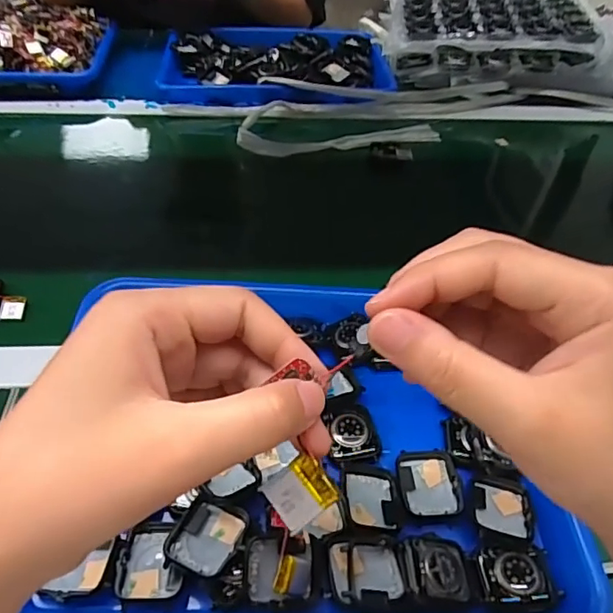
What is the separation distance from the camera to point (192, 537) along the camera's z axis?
0.30 m

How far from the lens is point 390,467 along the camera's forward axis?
1.119 ft

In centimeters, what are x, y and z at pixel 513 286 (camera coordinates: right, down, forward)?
(6.3, -0.6, 16.5)

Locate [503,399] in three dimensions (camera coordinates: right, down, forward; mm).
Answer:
(58, 28, 159)

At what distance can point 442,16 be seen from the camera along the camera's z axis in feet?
2.62

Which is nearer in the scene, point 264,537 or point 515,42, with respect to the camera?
point 264,537

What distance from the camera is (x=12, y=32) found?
0.73 m

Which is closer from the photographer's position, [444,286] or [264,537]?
[444,286]

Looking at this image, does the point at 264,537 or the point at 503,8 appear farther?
the point at 503,8

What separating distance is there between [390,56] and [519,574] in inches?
28.23

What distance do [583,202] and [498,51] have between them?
104.8 cm

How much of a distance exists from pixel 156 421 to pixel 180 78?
746 mm

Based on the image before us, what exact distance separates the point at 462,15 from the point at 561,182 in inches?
39.70

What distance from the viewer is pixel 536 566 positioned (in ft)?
0.99

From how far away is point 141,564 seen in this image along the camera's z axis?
0.30 meters

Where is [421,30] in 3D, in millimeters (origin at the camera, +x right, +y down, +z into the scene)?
(166, -398, 776)

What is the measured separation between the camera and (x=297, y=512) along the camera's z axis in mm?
176

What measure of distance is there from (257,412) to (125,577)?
0.20 m

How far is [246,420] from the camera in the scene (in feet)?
0.49

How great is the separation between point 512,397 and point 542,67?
73.4 cm

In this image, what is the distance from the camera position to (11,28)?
0.73m

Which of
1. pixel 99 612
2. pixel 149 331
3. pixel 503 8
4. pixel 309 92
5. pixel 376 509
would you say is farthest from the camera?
pixel 503 8

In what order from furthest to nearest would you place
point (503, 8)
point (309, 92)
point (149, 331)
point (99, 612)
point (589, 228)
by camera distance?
1. point (589, 228)
2. point (503, 8)
3. point (309, 92)
4. point (99, 612)
5. point (149, 331)
